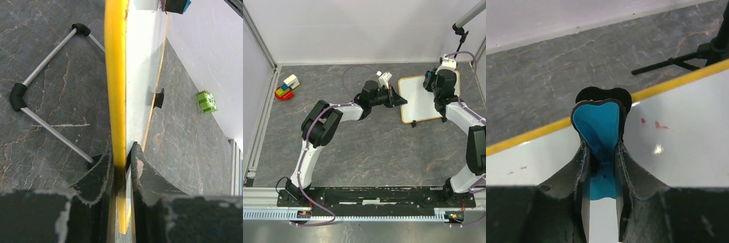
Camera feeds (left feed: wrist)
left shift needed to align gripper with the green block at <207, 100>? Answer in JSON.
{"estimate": false}
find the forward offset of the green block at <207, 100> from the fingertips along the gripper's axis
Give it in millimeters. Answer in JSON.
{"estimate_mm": 288}
